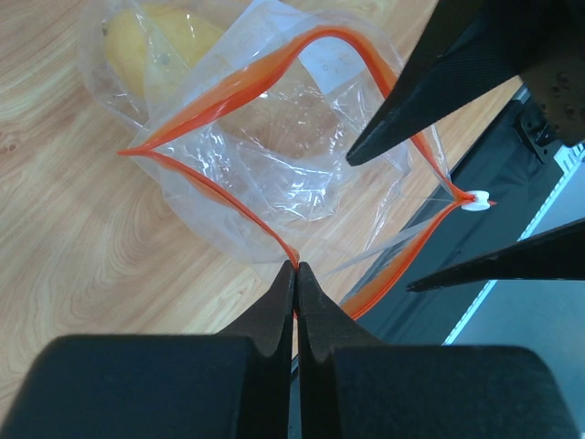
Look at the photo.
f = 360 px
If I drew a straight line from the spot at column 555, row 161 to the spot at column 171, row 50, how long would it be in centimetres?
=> 42.9
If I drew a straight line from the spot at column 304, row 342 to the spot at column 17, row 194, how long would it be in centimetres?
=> 25.1
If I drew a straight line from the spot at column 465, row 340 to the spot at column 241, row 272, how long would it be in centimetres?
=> 26.9
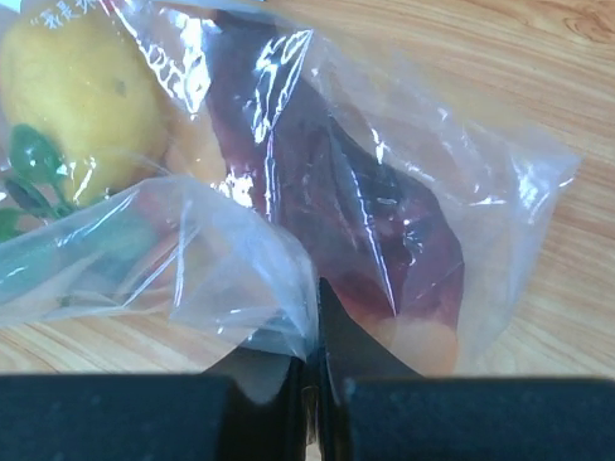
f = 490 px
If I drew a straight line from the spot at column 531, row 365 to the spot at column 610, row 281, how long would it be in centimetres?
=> 5.3
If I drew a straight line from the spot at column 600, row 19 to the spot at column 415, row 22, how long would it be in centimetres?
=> 9.6
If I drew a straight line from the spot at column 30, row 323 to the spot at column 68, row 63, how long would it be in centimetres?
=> 12.9
